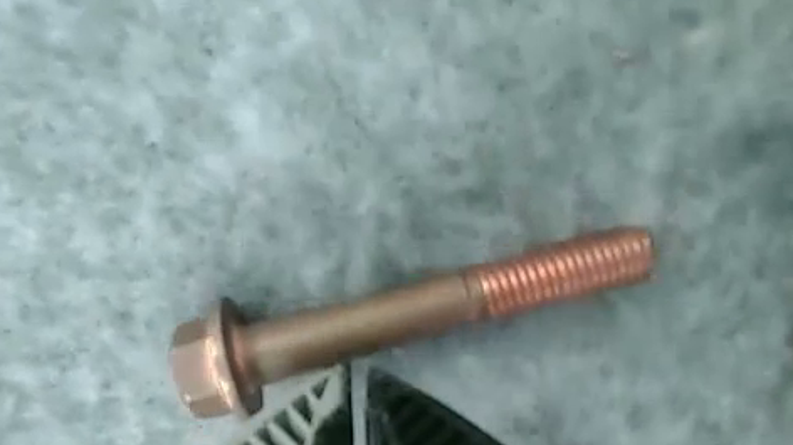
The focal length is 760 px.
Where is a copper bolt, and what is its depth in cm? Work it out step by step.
Pixel: (224, 355)
Endpoints: (173, 378), (614, 228)
Size in pixels = sqrt((614 - 173)**2 + (378 - 228)**2) = 466 px
Real size ~ 7.4 cm
Distance = focal length * real size / size in pixels = 760 * 7.4 / 466 = 12.1 cm
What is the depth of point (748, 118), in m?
0.117
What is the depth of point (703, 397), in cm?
13.3
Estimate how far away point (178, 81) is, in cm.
11.4
